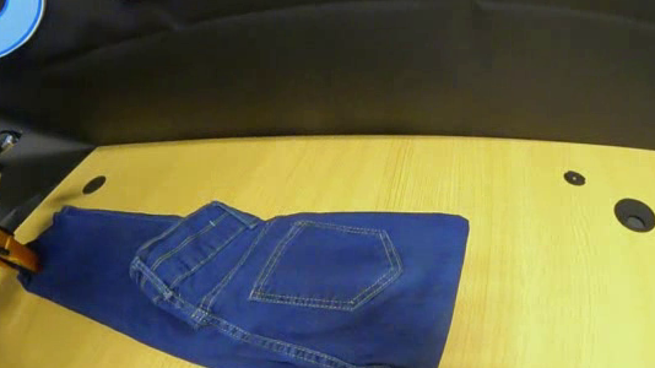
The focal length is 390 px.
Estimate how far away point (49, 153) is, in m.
0.899
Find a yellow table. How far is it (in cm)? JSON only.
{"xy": [595, 326], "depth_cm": 24.0}
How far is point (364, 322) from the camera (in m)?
0.309
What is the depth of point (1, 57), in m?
0.546
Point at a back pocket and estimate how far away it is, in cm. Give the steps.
Pixel: (325, 265)
Endpoints: (268, 259), (400, 274)
Size in the image = sqrt((400 - 268)^2 + (274 - 259)^2) = 133 px
True size: about 13.1 cm
Depth = focal length * true size / size in the image = 390 * 13.1 / 133 = 38.4 cm
